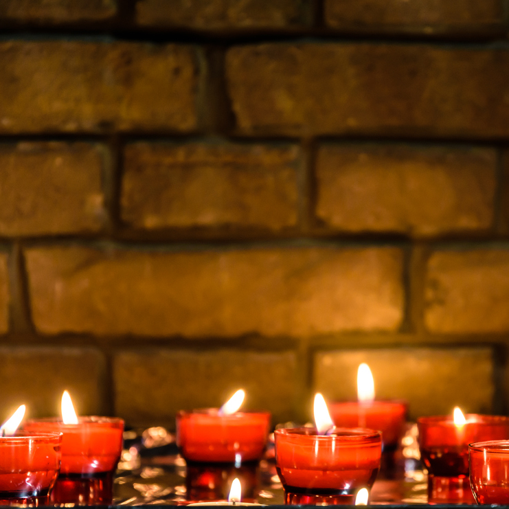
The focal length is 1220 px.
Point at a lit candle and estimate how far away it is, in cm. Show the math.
Pixel: (83, 455)
Edge pixels: (67, 391), (93, 503)
Apparent size = sqrt((93 - 67)**2 + (503 - 391)**2) = 115 px
Real size ~ 6.0 cm
Distance = focal length * real size / apparent size = 1220 * 6.0 / 115 = 63.7 cm
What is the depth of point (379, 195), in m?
0.859
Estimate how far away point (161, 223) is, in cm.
85.3
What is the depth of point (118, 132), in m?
0.854
